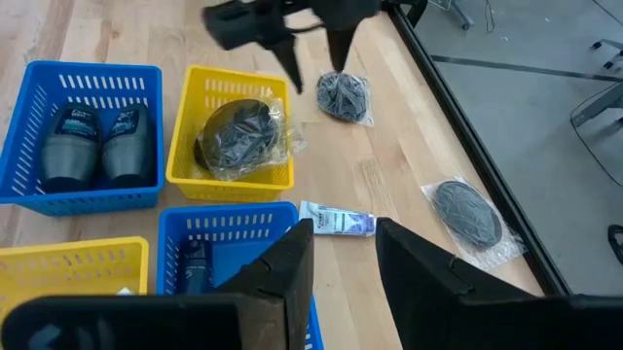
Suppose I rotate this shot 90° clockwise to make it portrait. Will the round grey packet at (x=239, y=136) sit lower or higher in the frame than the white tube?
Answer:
higher
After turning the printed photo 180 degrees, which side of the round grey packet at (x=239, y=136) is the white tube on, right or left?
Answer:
left
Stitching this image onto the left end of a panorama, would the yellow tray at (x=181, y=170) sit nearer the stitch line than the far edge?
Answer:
no
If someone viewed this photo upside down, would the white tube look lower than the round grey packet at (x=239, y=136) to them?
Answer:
no
